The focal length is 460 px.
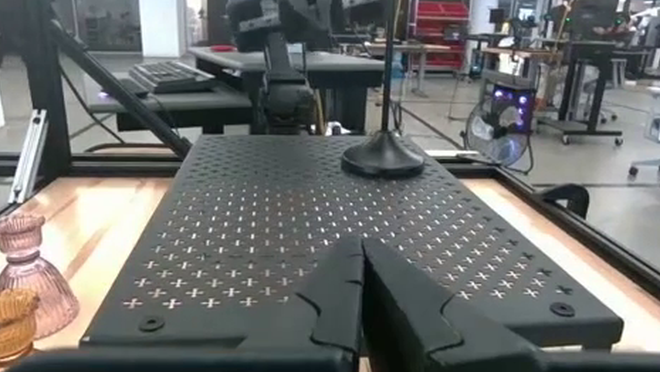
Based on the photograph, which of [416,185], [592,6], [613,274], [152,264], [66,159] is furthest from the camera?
[592,6]

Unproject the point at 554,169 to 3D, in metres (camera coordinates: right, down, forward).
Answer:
(1.803, -0.133, 3.779)

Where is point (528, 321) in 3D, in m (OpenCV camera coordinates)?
(0.082, 0.056, 0.195)

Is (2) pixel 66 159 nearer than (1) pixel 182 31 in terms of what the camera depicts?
Yes

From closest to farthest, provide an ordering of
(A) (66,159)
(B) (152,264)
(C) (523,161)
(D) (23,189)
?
(B) (152,264) < (D) (23,189) < (A) (66,159) < (C) (523,161)

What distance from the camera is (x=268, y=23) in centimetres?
54.4

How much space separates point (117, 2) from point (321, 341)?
205.45 inches

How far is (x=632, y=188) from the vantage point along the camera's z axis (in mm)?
3546

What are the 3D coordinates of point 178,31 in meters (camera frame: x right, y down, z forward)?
(-1.575, -1.595, 4.724)

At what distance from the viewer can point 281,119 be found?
2.420 feet

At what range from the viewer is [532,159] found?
4.006m

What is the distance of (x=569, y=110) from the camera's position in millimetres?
4898

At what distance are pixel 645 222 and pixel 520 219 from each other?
9.385ft

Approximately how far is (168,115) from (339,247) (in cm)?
99.8

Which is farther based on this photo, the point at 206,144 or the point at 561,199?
the point at 561,199

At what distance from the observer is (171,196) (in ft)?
0.990

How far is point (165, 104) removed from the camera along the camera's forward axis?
1019mm

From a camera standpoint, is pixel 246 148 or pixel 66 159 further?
pixel 66 159

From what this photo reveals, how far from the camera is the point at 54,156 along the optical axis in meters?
0.710

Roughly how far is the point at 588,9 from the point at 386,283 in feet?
17.772

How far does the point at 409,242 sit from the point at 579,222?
44.7cm

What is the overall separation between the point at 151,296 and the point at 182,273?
20 mm

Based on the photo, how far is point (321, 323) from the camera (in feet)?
0.214
